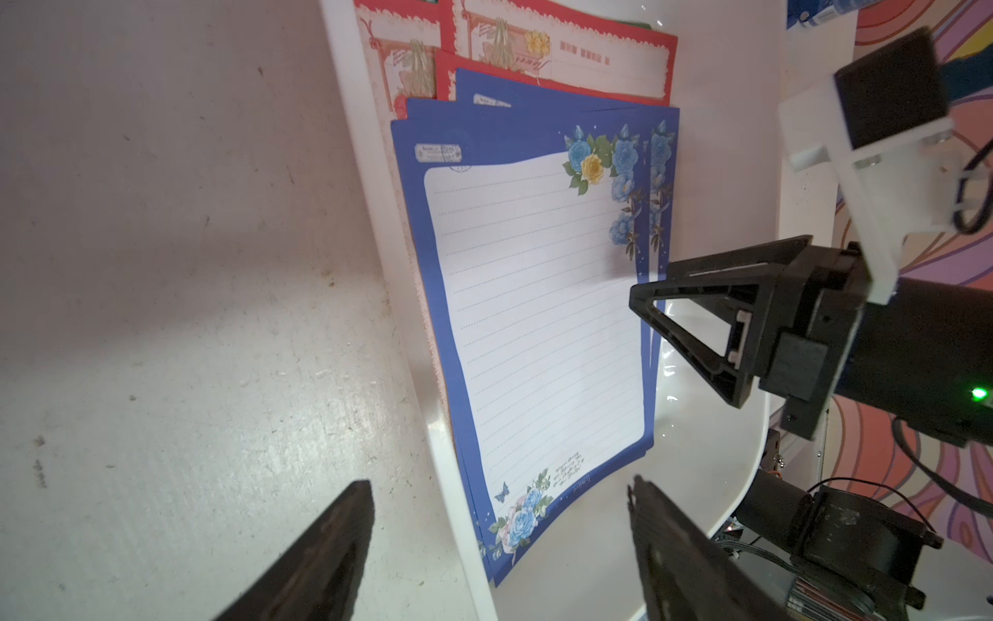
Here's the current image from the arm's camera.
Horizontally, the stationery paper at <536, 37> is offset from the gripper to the right.
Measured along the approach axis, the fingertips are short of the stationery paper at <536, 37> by 17 centimetres.
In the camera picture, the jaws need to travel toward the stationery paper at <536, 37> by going up.
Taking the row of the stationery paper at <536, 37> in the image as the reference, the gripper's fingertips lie below it.
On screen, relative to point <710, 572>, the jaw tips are higher.
